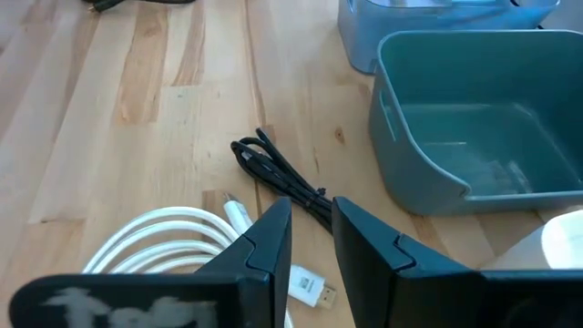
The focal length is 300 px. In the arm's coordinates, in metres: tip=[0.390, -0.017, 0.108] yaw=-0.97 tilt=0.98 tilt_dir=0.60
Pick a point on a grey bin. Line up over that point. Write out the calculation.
Grey bin: at (476, 117)
Going straight down, the gripper lands at: (307, 285)
Offset right in the image ≈ 0.180 m
Offset up in the image ≈ 0.166 m
Image right, in the arm's axes = (cos(yaw), sin(yaw)) = (cos(-0.97), sin(-0.97)) = (0.565, -0.825)
Image up, in the arm's axes = (-sin(yaw), cos(yaw)) = (0.825, 0.565)
Move = offset right × image right + offset up × image up = 0.180 × (0.565, -0.825) + 0.166 × (0.825, 0.565) = (0.239, -0.055) m
Target = tip + move = (0.390, -0.017) + (0.239, -0.055) = (0.629, -0.072) m
Distance to move = √(0.239² + (-0.055)²) = 0.245 m
Lined up already (within 0.02 m)? 0.245 ≥ 0.02, so no
